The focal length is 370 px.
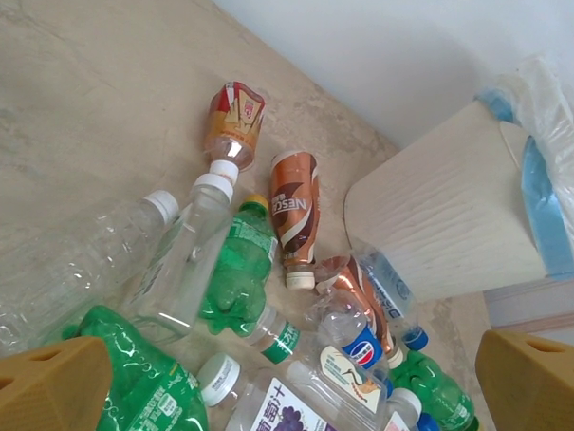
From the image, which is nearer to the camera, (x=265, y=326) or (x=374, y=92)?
(x=265, y=326)

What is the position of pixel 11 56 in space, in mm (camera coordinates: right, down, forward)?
(-246, -142, 326)

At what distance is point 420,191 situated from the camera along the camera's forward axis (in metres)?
0.465

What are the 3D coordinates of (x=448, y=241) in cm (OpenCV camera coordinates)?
(19.5, 3.2, 44.6)

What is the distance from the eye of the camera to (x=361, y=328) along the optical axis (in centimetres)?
38.8

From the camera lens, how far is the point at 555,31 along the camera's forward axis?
23.27 inches

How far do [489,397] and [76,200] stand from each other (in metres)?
0.327

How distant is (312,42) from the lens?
64.0 cm

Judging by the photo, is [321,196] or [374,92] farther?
[374,92]

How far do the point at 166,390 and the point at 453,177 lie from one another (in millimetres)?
370

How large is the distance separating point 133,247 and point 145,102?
0.671 feet

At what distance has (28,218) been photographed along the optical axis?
0.935 feet

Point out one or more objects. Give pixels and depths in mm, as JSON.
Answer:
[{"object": "bin", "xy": [441, 217], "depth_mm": 443}]

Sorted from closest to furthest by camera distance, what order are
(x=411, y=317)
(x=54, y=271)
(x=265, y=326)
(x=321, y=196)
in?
(x=54, y=271) < (x=265, y=326) < (x=411, y=317) < (x=321, y=196)

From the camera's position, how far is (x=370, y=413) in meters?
0.350

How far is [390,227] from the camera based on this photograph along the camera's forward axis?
49.7cm

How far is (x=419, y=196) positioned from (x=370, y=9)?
33.1cm

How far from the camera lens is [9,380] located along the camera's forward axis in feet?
0.234
